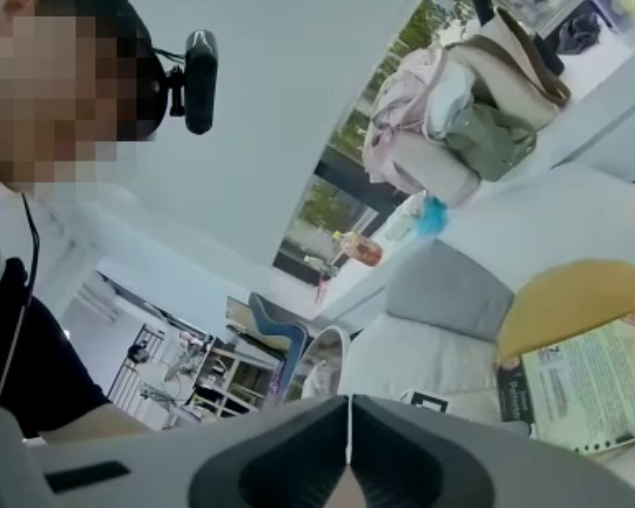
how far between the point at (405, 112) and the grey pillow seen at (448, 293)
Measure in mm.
Around 455 mm.
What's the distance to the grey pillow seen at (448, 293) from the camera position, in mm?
The depth is 549 mm.
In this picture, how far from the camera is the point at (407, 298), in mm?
604 mm or so.
